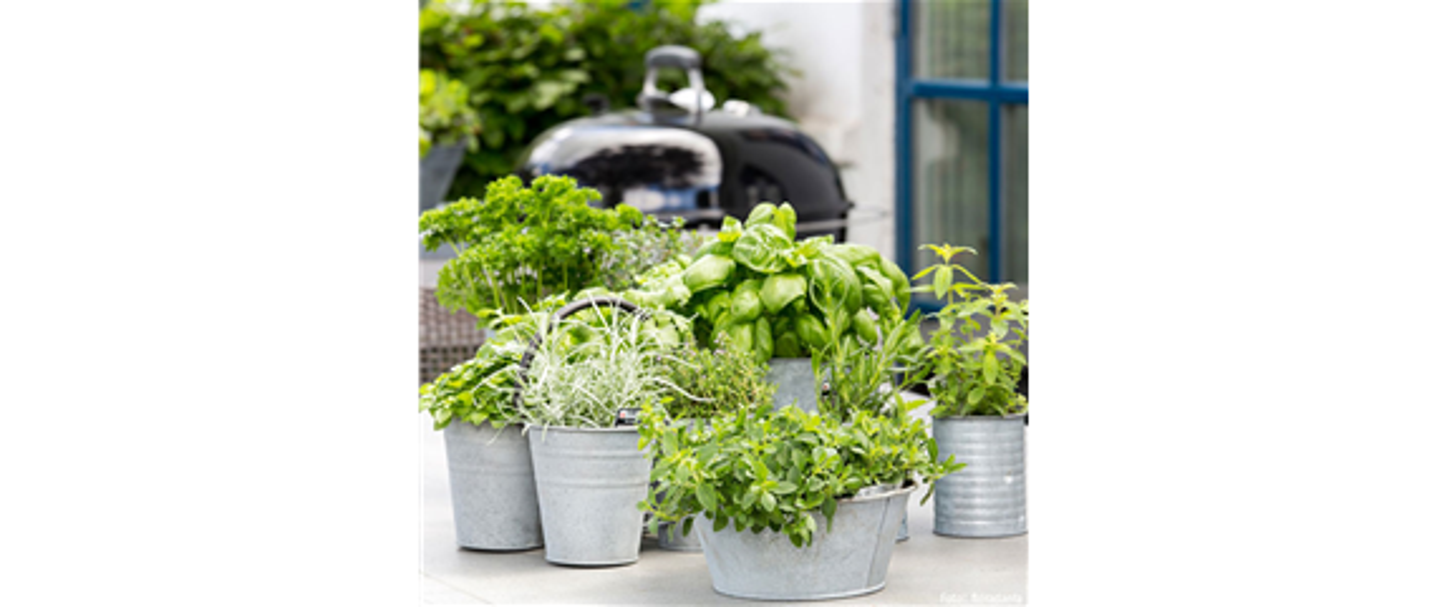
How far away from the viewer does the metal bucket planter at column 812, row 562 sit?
2.52 meters
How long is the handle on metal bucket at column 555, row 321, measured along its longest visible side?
0.16 meters
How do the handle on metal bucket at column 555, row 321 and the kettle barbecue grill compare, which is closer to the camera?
the handle on metal bucket
